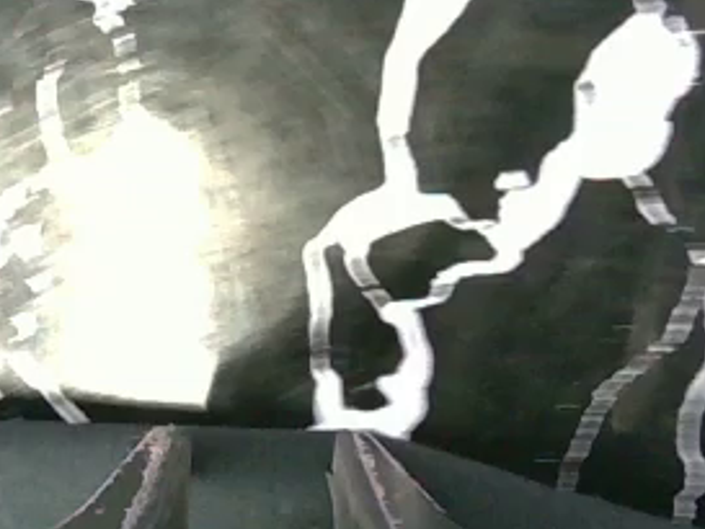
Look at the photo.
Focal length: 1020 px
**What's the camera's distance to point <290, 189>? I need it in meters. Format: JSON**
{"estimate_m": 0.14}

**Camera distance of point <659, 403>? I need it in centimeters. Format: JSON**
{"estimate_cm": 14}

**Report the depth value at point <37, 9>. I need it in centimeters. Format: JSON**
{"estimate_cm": 14}

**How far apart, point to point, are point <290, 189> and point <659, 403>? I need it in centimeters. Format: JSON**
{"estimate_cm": 6}

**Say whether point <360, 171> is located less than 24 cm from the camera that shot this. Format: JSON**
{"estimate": true}

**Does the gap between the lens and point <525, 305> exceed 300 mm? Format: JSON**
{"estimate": false}

